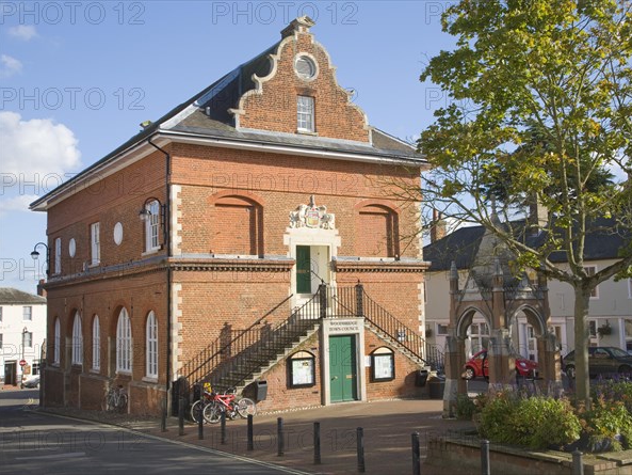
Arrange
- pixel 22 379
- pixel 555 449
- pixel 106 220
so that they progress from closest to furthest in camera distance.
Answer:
1. pixel 555 449
2. pixel 106 220
3. pixel 22 379

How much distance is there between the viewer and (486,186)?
16419 mm

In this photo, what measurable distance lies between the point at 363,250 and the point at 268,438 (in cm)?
1064

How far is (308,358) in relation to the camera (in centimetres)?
2253

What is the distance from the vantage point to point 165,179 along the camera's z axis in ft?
74.4

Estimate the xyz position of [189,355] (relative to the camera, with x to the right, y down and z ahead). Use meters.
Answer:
(-3.94, 3.67, 22.21)

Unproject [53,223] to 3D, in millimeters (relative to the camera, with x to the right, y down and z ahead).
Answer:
(-12769, -675, 34822)

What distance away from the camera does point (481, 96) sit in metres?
13.7

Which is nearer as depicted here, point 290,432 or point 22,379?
point 290,432

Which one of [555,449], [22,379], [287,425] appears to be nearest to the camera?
[555,449]

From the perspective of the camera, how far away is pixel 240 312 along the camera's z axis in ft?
76.5

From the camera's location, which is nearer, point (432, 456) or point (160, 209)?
point (432, 456)

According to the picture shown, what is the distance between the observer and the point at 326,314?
23765 mm

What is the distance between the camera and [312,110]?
25750 mm

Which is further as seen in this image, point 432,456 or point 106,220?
point 106,220

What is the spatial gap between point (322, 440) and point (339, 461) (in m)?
2.66

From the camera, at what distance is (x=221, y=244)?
76.8ft

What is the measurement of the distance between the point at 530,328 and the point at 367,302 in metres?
16.9

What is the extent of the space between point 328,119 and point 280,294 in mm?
6643

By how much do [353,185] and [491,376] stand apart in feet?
34.5

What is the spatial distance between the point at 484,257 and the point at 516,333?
74.0 feet

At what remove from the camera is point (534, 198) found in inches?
544

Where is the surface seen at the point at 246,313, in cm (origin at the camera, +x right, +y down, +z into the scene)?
(-227, 248, 2347)
